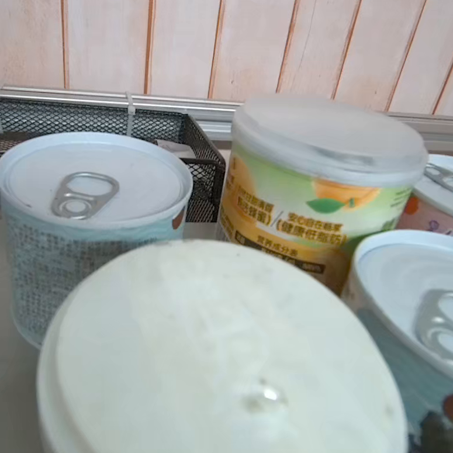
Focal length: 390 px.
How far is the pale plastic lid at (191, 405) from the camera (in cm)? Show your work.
Physical size ~ 6.3 cm
Endpoints: (39, 405), (401, 405)
Size in pixels = 401 - 39 = 362 px
Distance = focal length * physical size / size in pixels = 390 * 6.3 / 362 = 6.8 cm
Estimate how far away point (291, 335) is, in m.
0.080
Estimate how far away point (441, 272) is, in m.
0.128
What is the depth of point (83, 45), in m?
0.352
